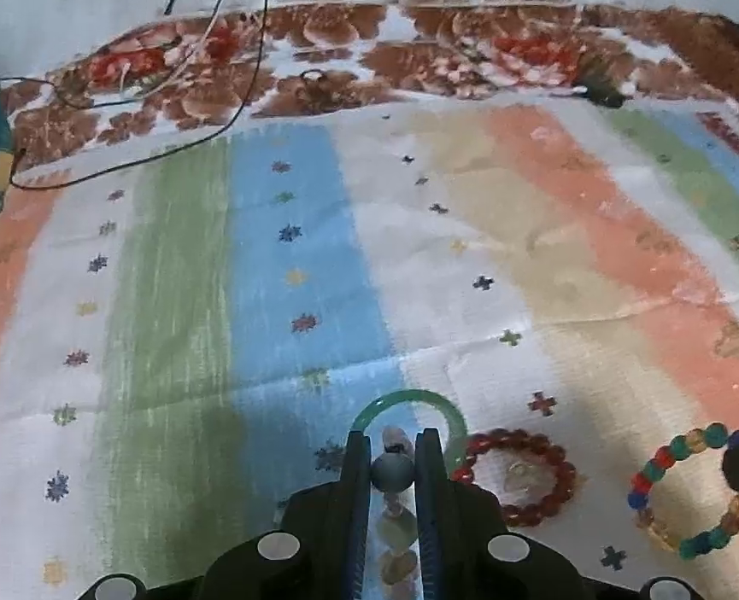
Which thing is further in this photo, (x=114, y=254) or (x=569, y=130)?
(x=569, y=130)

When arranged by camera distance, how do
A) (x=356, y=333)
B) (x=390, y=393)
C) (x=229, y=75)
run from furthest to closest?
(x=229, y=75) > (x=356, y=333) > (x=390, y=393)

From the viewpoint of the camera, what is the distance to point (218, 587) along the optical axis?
6.5cm

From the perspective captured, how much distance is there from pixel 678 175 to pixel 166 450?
62.7 centimetres

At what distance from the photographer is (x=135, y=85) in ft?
2.39

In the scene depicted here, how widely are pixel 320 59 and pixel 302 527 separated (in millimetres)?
794

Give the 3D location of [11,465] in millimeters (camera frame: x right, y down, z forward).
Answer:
(-256, 114, 296)

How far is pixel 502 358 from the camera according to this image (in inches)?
14.15

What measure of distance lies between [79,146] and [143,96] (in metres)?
0.13

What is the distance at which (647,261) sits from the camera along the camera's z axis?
1.426 ft

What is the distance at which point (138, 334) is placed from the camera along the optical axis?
390 millimetres

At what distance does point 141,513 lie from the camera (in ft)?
0.92

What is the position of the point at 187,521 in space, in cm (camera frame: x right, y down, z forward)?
(-10.9, 13.0, 27.9)

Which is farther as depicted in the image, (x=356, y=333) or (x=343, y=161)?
(x=343, y=161)

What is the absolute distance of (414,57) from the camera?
0.76 m

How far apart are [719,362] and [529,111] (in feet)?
1.45

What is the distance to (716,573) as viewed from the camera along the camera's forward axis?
0.761 ft
